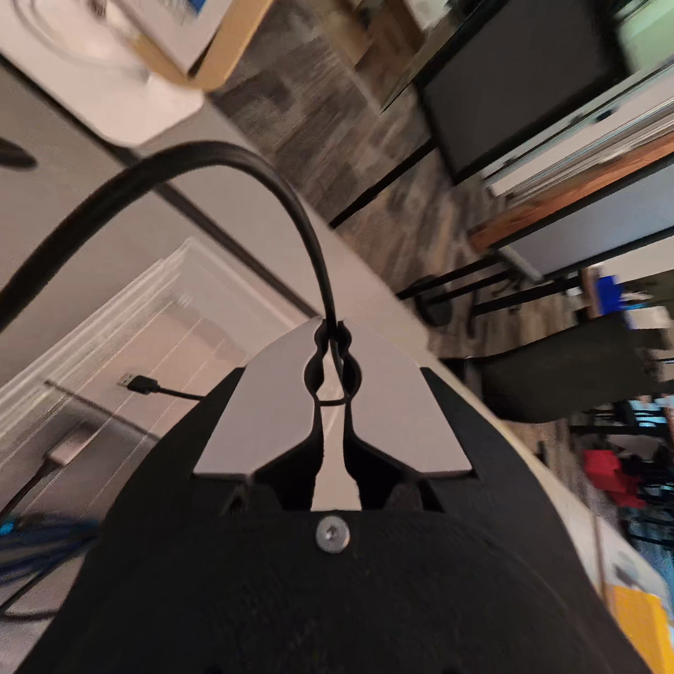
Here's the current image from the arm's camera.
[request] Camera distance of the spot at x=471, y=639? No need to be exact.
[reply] Roughly 4 centimetres
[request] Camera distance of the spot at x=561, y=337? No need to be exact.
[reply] Roughly 88 centimetres
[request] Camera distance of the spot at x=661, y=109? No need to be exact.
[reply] Roughly 282 centimetres
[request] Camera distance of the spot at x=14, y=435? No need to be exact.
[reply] Roughly 21 centimetres
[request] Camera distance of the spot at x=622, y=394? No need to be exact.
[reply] Roughly 100 centimetres
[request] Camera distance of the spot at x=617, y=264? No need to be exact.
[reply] Roughly 421 centimetres
